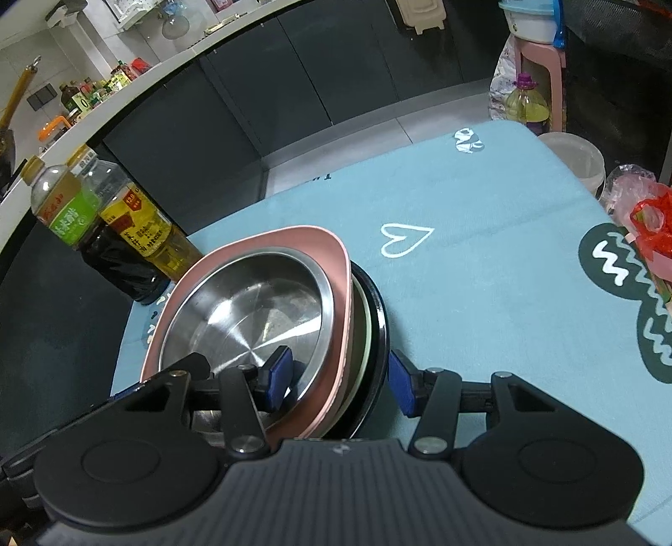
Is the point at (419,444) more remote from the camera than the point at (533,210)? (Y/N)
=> N.
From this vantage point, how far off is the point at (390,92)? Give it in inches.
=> 47.4 inches.
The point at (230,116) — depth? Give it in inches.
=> 46.8 inches.
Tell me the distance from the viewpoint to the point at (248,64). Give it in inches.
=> 40.7 inches.
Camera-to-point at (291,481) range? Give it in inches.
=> 1.8 inches.
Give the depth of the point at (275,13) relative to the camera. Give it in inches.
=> 34.3 inches.
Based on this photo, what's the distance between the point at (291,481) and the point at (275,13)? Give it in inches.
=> 54.0 inches.
